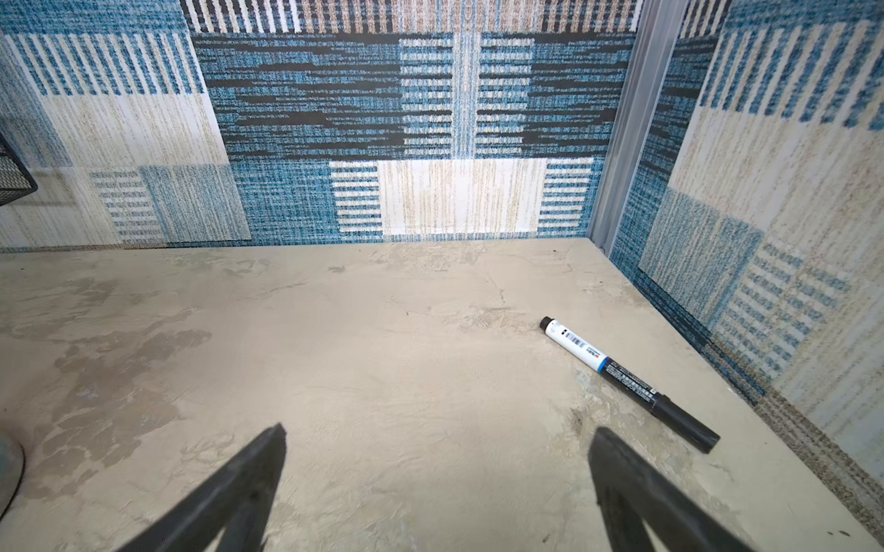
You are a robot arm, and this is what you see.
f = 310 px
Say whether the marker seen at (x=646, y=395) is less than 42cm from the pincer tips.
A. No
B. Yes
B. Yes
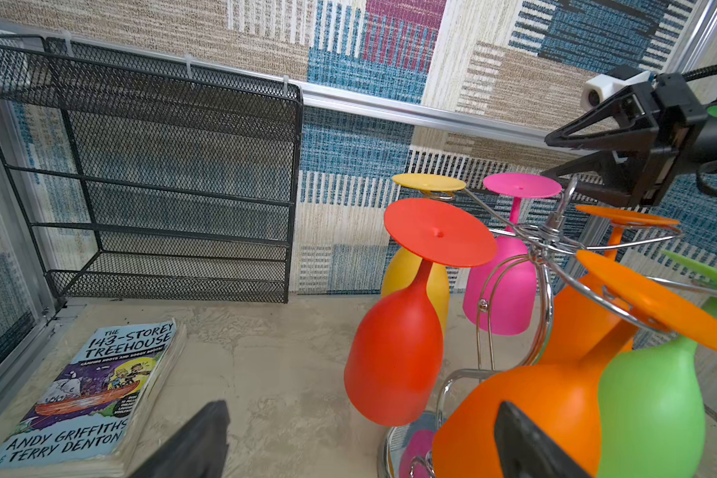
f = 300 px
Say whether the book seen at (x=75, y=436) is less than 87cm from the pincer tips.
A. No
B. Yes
B. Yes
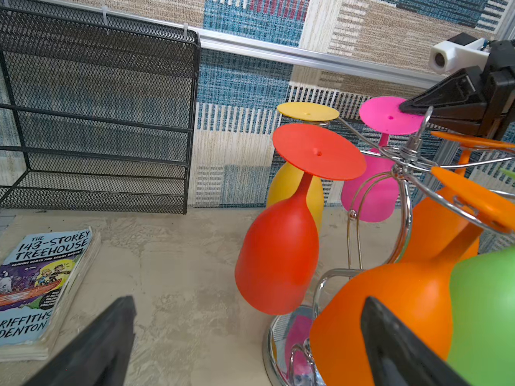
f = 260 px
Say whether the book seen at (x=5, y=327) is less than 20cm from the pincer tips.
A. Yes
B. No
B. No
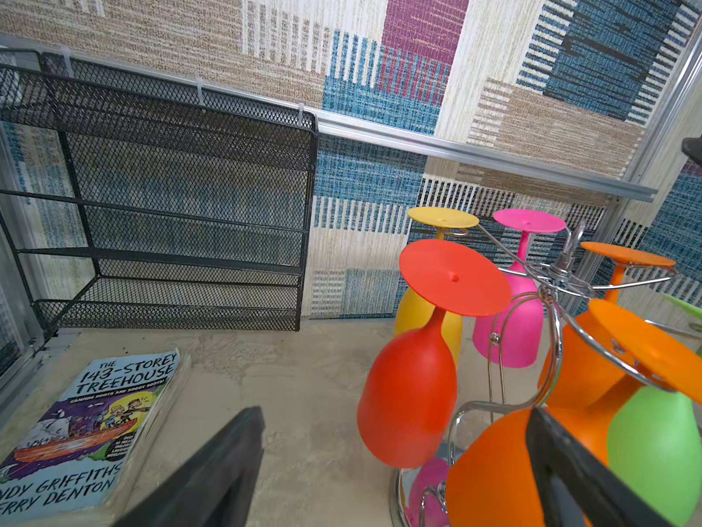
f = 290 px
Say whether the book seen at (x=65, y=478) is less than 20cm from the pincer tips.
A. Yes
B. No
B. No
